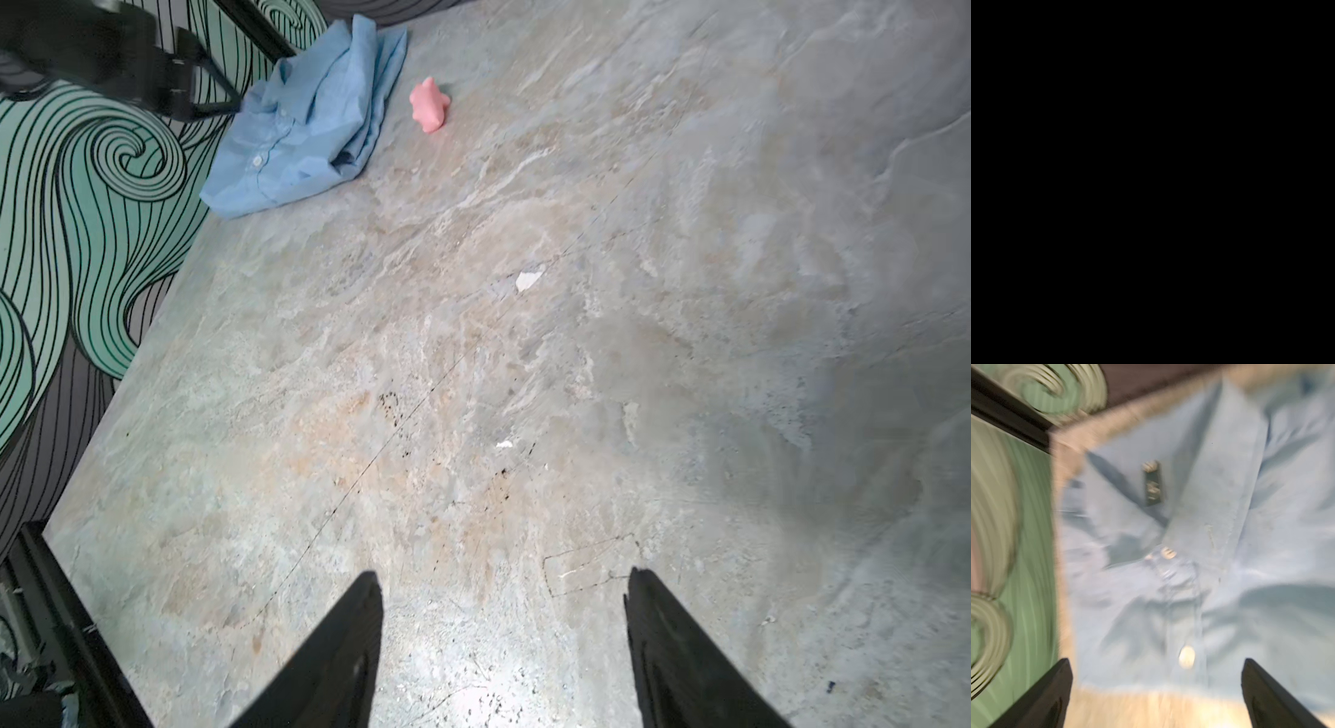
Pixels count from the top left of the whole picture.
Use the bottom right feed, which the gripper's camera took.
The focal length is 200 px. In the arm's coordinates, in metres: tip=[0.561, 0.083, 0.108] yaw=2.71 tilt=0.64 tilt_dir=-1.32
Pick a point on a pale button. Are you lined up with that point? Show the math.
Pale button: at (1186, 655)
Spot straight below the gripper: (1192, 621)
Offset right in the image ~ -0.004 m
Offset up in the image ~ -0.024 m
Image right, in the arm's axes = (cos(yaw), sin(yaw)) = (cos(2.71), sin(2.71)) = (-0.908, 0.418)
Image up, in the arm's axes = (-sin(yaw), cos(yaw)) = (-0.418, -0.908)
Move = offset right * image right + offset up * image up = -0.004 * (-0.908, 0.418) + (-0.024) * (-0.418, -0.908) = (0.014, 0.020) m
Target = tip + move = (0.561, 0.083) + (0.014, 0.020) = (0.575, 0.103) m
Length of the move = sqrt(0.014**2 + 0.020**2) = 0.024 m
Lined up (within 0.02 m)? 0.024 >= 0.02, so no
